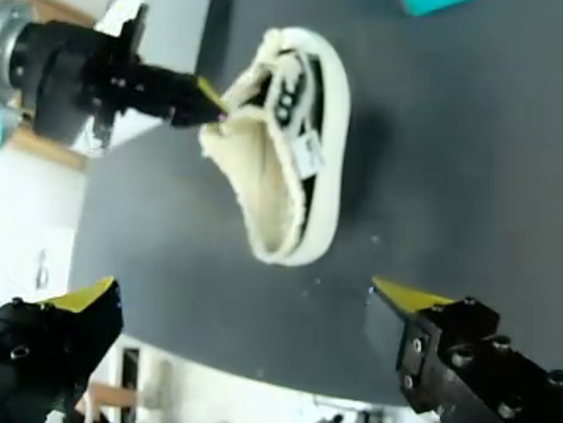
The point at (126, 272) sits 20.4 in from the camera.
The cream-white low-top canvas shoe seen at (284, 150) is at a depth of 10.4 in.
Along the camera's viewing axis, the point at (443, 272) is 9.6 in out.
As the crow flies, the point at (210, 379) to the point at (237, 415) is 8.5 in.
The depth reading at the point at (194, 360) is 15.0 in.
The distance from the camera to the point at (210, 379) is 52.4 in.
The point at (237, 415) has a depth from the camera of 47.0 in.
